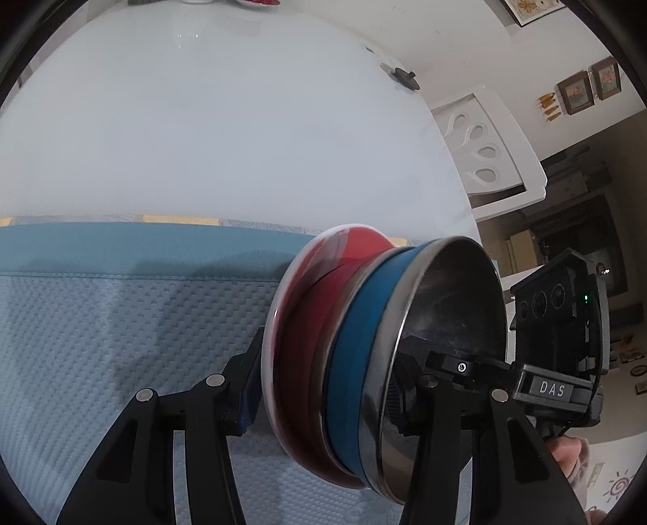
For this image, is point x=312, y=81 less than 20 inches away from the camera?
yes

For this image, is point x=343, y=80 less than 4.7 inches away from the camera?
no

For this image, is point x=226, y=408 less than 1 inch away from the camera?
no

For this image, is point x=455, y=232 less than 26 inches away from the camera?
yes

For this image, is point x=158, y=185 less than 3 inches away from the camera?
no

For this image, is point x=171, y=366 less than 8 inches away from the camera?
yes

